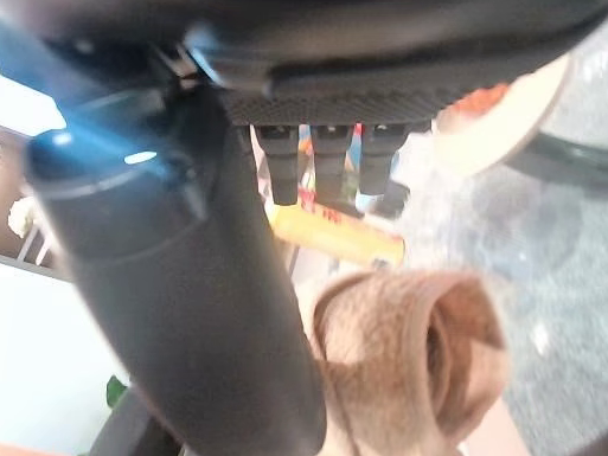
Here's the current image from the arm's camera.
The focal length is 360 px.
Is the camera closer to point column 209, row 333 than to point column 465, row 391? Yes or no?
Answer: yes
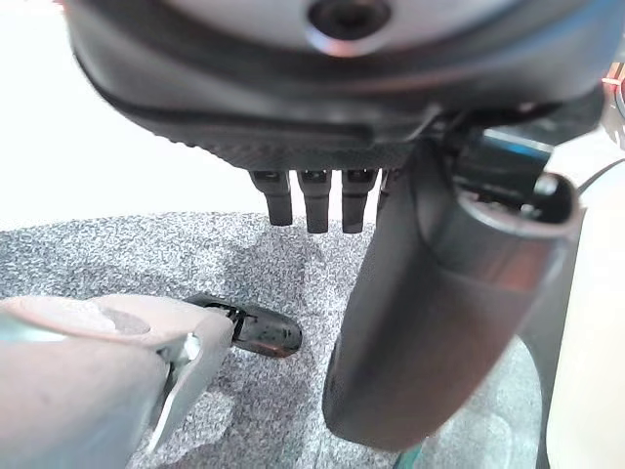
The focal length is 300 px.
Is the camera closer to point column 402, row 62 than to point column 270, row 283? Yes or no?
Answer: yes
